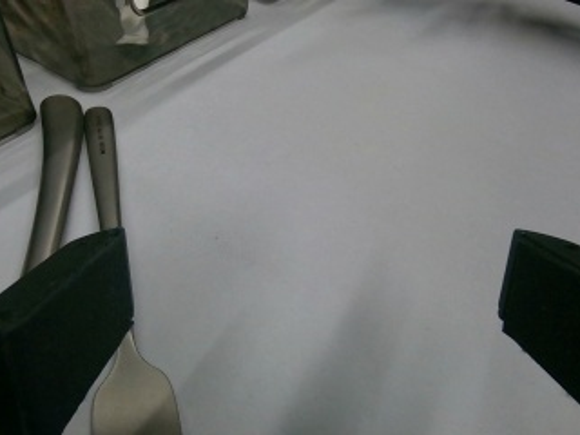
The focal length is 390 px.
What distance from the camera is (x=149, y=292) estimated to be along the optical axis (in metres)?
0.141

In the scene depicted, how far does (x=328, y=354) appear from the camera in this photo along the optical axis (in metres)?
0.139

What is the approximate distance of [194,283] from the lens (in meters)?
0.147

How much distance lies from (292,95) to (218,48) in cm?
6.5

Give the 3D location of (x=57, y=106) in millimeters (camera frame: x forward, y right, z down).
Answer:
(185, -112, -54)

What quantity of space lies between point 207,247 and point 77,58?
0.119 m

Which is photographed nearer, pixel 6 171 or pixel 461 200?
pixel 6 171

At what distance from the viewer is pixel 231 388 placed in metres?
0.126

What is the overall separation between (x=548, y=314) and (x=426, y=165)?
0.151 m

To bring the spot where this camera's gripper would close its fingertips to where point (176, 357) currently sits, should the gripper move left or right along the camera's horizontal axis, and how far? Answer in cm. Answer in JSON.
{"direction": "left", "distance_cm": 4.4}

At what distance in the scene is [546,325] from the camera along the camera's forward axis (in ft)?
0.258

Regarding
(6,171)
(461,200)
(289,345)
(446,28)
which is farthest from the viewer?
(446,28)

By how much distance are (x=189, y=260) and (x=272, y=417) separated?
6.5cm

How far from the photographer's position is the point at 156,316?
0.447ft

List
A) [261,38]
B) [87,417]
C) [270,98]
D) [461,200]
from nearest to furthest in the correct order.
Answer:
[87,417] < [461,200] < [270,98] < [261,38]

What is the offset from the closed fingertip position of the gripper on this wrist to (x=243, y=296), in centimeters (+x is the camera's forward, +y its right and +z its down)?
(3.4, -2.4, 2.2)

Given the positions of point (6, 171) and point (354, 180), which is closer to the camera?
point (6, 171)

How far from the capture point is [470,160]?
23.0 centimetres

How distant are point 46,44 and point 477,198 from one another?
23.5 centimetres

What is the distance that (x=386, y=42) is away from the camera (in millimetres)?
311

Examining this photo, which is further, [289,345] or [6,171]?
[6,171]

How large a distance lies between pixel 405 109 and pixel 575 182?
108 millimetres

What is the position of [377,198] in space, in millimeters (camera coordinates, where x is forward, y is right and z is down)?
(195, 43, -9)

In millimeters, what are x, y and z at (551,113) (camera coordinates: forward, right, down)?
(286, 189, -75)

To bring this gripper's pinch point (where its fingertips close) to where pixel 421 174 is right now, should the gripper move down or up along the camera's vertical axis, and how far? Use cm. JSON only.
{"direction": "up", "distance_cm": 3.0}

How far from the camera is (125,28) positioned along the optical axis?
19.9 cm

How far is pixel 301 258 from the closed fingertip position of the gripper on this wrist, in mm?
51
